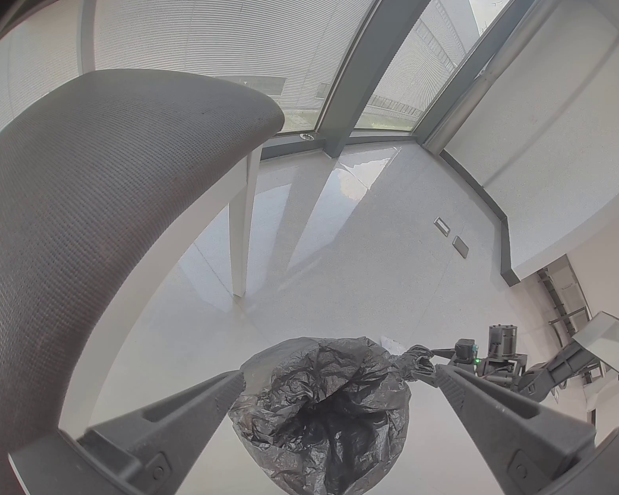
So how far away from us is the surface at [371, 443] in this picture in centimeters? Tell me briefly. The depth is 20.7 cm.
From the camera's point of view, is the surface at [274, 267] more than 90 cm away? no
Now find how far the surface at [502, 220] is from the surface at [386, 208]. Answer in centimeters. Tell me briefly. Close to 196.3 cm.
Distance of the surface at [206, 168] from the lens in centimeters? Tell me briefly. Somewhere near 11.7 cm.
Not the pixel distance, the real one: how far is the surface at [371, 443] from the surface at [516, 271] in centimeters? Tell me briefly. ~155.0 cm
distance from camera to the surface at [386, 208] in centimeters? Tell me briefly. Its depth is about 94.2 cm.
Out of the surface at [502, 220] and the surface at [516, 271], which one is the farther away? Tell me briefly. The surface at [502, 220] is the more distant one.
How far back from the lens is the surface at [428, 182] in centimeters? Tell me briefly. Maybe 137.4 cm.
